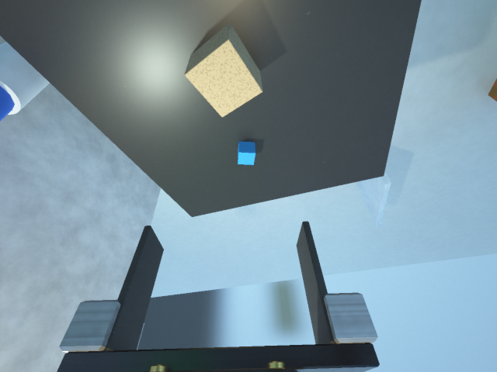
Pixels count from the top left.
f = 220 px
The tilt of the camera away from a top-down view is 51°.
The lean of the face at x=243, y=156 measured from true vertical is 89°.
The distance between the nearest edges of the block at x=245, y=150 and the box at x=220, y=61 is 12.0 cm.
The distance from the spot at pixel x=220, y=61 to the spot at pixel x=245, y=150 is 22.0 cm.
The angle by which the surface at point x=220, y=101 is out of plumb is 90°.
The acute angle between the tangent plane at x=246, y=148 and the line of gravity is 1°.
